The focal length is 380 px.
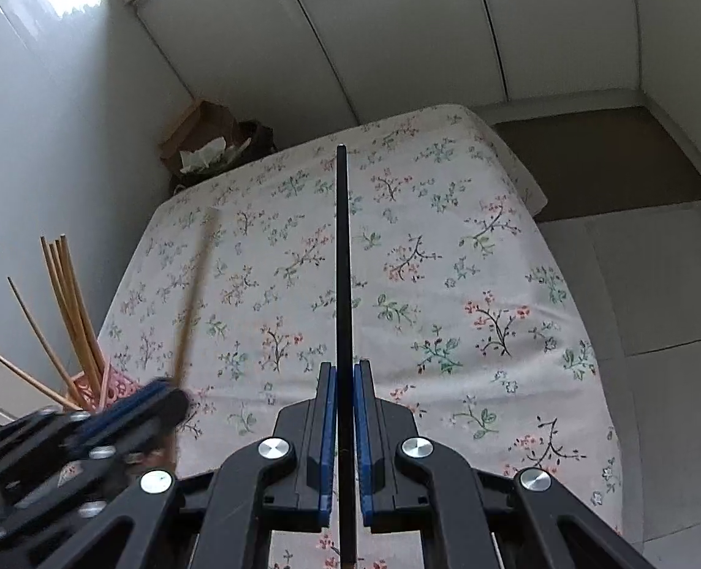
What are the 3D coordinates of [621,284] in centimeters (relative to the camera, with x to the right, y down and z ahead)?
(48.0, 0.0, 54.6)

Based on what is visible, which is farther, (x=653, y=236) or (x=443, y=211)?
(x=653, y=236)

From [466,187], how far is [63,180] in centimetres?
68.7

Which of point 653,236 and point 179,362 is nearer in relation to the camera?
point 179,362

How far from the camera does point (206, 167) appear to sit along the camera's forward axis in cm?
70.5

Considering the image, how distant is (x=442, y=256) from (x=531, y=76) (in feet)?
2.404

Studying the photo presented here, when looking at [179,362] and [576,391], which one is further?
[179,362]

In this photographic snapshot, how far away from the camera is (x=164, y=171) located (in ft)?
2.639

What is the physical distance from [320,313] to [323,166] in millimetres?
230

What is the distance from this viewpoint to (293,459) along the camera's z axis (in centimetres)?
7.6

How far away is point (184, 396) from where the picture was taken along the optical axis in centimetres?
14.9

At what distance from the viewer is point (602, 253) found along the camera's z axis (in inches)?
23.41

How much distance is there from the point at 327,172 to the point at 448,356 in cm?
30.6

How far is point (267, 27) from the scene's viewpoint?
0.730 meters

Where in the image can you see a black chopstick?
(344,246)

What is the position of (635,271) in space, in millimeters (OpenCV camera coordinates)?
(516, -23, 544)

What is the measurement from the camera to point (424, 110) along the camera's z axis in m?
0.494

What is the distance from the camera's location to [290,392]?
316 mm
